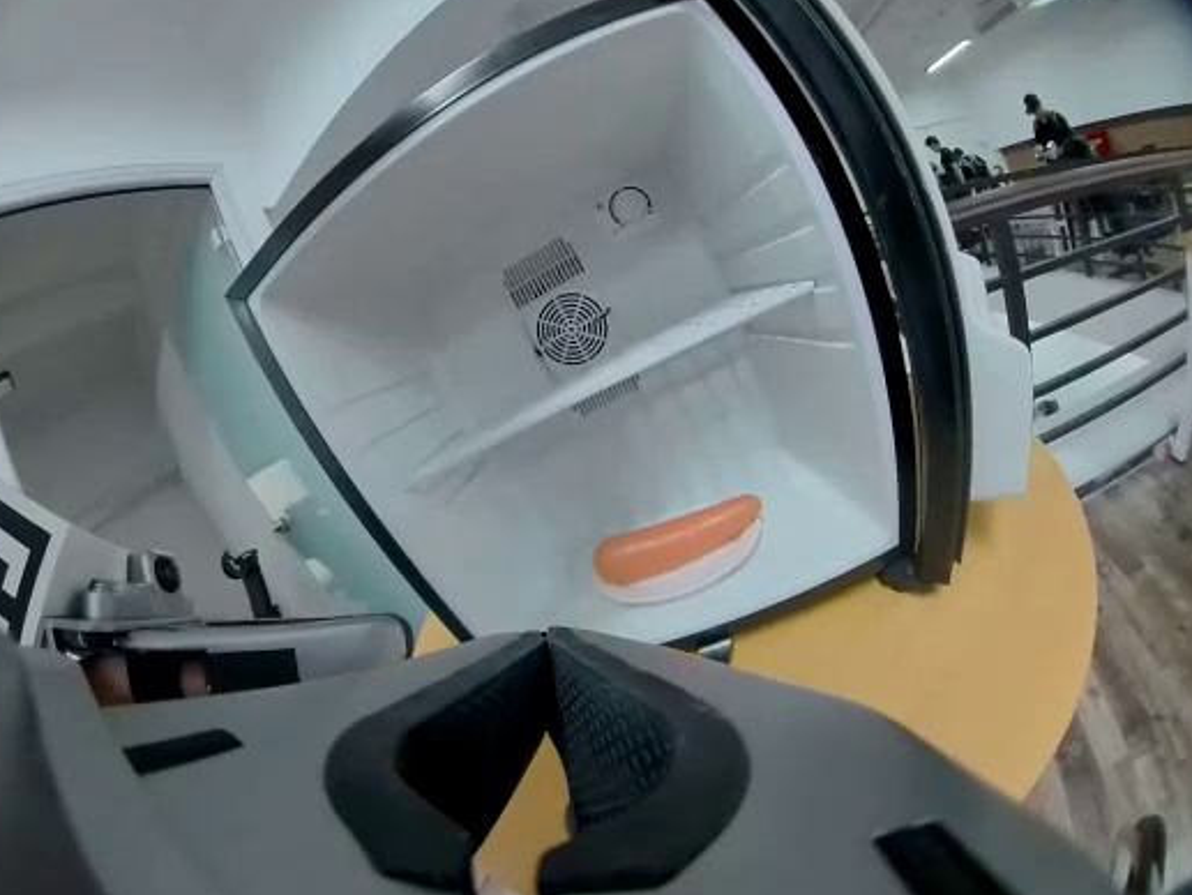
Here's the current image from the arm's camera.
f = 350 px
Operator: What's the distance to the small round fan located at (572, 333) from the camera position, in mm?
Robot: 388 millimetres
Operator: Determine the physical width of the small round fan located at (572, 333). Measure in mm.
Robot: 85 millimetres
